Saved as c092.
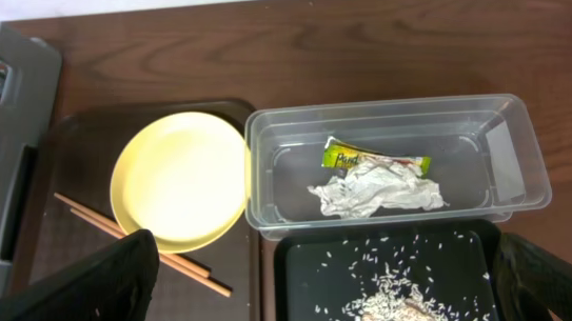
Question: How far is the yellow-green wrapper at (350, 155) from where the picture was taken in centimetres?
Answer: Close to 45.2 centimeters.

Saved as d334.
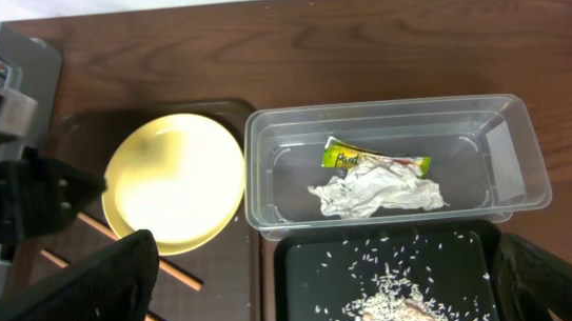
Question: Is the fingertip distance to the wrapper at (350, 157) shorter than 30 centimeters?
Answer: Nope

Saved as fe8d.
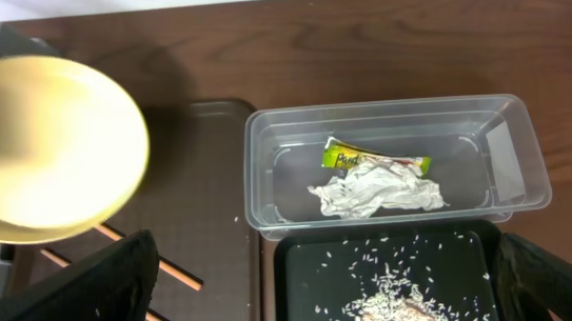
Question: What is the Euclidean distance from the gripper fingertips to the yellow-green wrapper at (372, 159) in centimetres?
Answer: The fingertips are 35.4 centimeters from the yellow-green wrapper at (372, 159).

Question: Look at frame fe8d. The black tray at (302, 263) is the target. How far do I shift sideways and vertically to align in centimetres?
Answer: Shift it 2.5 centimeters left and 24.8 centimeters down.

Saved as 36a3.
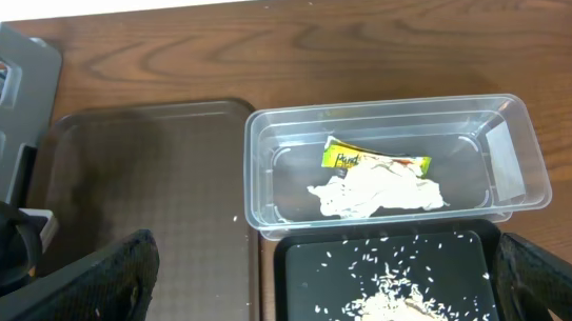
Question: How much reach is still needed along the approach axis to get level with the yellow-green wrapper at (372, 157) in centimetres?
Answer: 32.0 centimeters more.

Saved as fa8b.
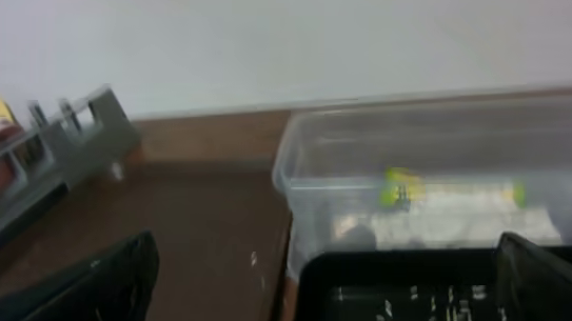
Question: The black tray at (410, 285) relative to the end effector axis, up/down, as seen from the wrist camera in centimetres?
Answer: 15.2 centimeters down in the wrist view.

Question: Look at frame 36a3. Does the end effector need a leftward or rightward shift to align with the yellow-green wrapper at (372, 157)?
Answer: Right.

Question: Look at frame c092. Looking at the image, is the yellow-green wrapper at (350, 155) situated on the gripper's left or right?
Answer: Easy: right.

